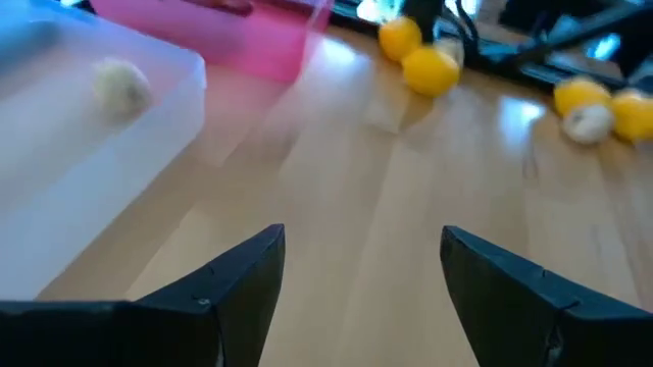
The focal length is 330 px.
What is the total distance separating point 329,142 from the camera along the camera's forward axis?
0.330m

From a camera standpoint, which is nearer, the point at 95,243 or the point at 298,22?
the point at 95,243

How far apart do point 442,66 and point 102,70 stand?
342 mm

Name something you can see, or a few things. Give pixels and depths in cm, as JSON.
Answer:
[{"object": "garlic bulb", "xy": [122, 83], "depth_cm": 28.7}]

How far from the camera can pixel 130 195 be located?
25.1 centimetres

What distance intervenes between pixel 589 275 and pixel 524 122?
0.660ft

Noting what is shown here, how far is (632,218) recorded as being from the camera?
0.333 metres

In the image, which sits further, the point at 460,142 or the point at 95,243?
the point at 460,142

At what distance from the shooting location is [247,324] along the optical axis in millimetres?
74

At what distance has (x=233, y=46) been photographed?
1.169 ft

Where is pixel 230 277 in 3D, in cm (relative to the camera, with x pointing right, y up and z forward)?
(-2.1, -1.9, 7.1)

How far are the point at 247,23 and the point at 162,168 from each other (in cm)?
17.1

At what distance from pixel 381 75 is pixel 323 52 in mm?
82

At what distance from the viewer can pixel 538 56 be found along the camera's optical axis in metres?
0.428

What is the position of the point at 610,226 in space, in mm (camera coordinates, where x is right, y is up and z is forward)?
(276, -39, 321)

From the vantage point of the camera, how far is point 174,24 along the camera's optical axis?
1.160 ft

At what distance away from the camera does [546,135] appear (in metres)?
0.398

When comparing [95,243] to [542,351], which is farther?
[95,243]
